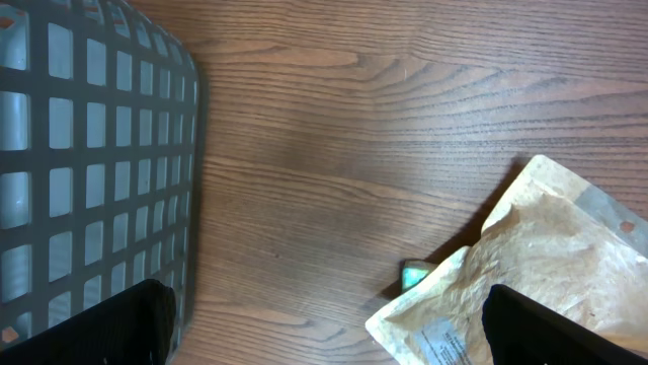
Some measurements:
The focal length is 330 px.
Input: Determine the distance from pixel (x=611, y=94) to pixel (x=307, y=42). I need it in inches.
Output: It's about 10.9 in.
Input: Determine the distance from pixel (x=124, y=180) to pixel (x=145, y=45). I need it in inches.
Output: It's about 3.7 in.
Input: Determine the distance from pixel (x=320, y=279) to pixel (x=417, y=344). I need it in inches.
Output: It's about 4.6 in.
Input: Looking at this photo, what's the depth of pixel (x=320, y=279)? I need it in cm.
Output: 35.3 cm or so.
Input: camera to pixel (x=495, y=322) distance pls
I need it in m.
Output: Looks like 0.090 m.
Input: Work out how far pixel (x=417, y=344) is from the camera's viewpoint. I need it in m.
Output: Somewhere near 0.279 m.
